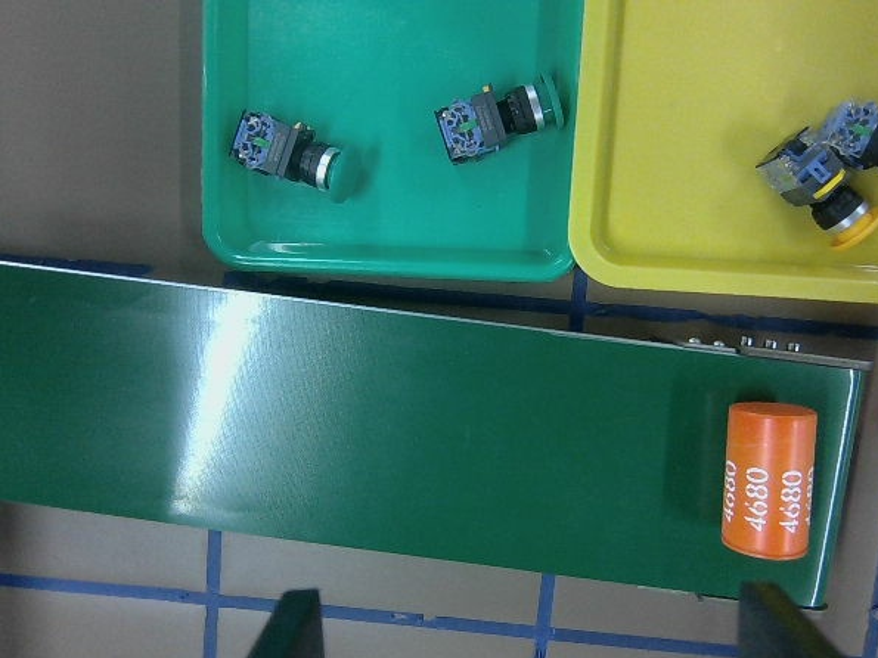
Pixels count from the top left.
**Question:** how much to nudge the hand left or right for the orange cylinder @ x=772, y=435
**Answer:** 0.154 m to the right

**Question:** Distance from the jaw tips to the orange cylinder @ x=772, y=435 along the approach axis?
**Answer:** ~0.225 m

